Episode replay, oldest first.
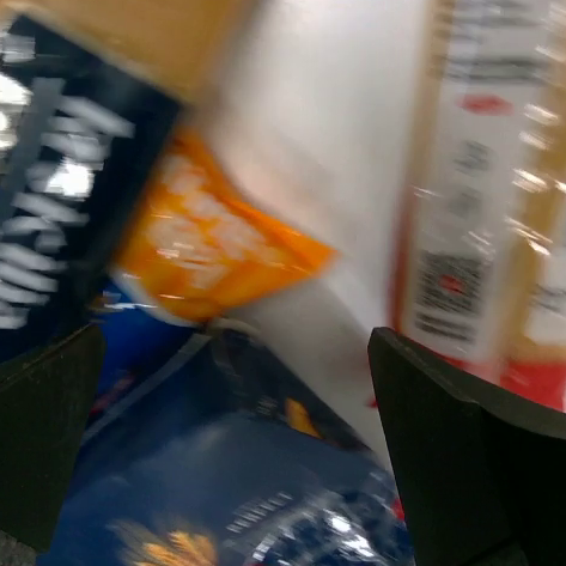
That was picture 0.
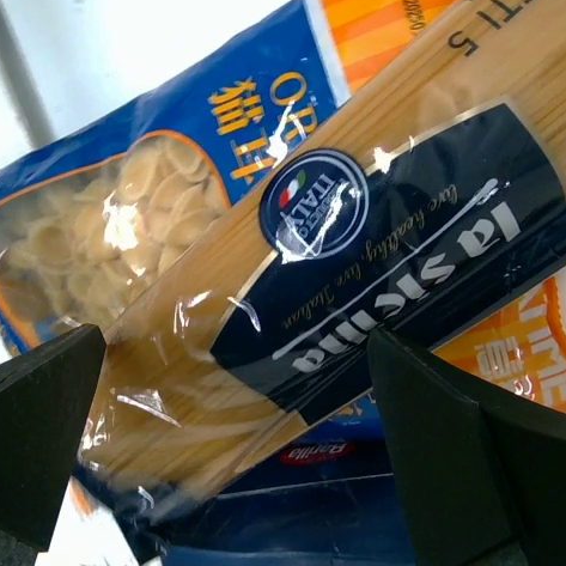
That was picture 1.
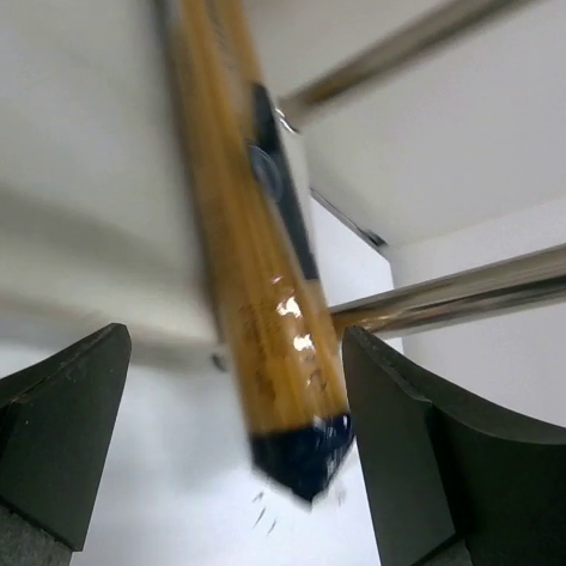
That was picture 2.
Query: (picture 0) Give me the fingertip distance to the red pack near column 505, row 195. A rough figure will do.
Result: The red pack near column 505, row 195 sits 105 mm from the gripper's fingertips.
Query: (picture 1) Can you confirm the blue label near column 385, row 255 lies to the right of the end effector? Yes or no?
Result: yes
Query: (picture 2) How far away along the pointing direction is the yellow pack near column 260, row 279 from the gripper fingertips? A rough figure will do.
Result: The remaining forward travel before the fingers are even with the yellow pack near column 260, row 279 is 43 mm.
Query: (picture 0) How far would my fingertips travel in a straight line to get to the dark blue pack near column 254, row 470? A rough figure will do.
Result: Measured at the fingertips, my distance to the dark blue pack near column 254, row 470 is 68 mm.
